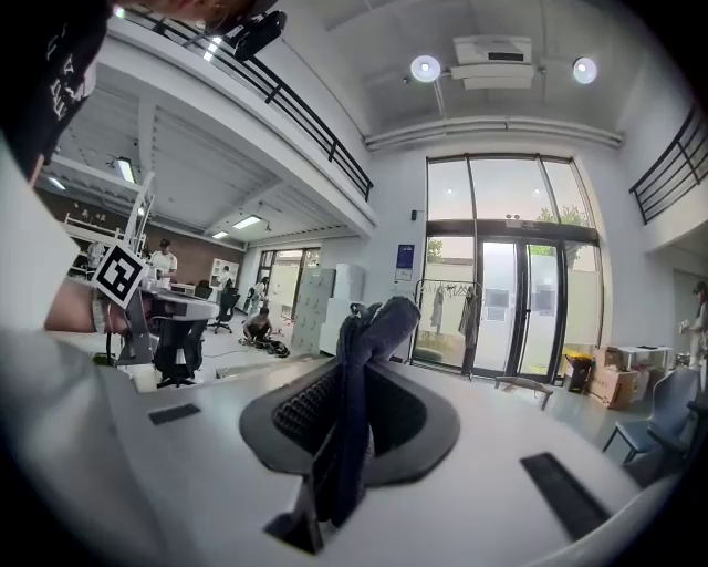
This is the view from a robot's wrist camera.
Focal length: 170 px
The estimated depth of the point at x=292, y=222 from the camera is 12 feet.
From the viewpoint of this photo, the point at x=360, y=188 is 10 feet away.
Going straight from the point at x=427, y=199 to the point at x=471, y=154 covers 5 feet.
The distance from the camera to the point at x=299, y=213 is 10 feet.
Looking at the point at x=471, y=154 and the point at x=212, y=253, the one further back is the point at x=212, y=253.
